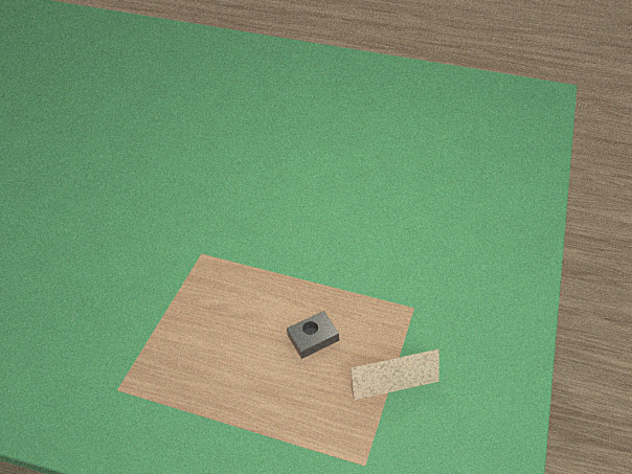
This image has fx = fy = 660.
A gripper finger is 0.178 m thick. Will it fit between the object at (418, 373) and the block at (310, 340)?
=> Nope.
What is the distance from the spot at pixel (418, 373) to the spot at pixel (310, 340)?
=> 0.179 m.
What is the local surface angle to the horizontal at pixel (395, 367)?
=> 73 deg.
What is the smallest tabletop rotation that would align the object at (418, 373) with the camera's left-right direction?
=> 11 deg.
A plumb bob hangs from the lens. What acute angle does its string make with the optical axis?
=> 42 deg.
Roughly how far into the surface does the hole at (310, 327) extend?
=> 0.020 m.
